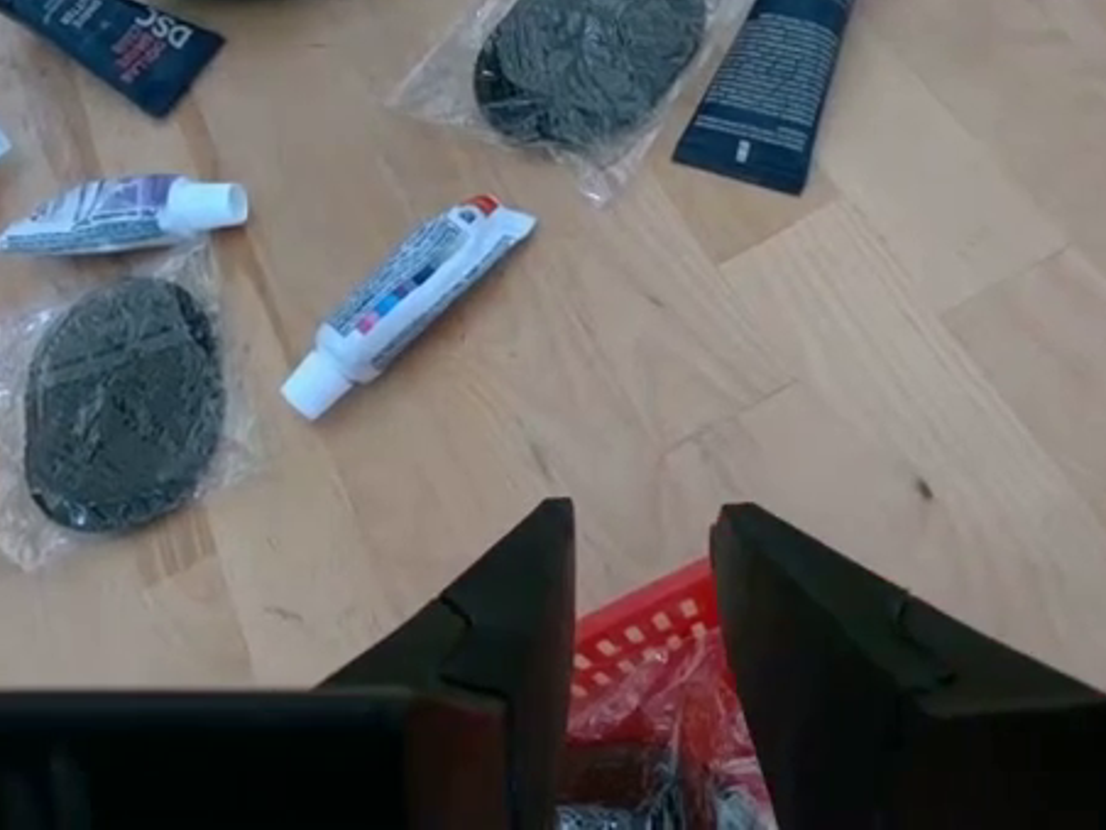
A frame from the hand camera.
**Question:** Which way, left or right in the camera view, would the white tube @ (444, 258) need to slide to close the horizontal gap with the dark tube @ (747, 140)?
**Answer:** right

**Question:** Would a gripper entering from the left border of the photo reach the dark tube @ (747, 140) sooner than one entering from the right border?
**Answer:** no

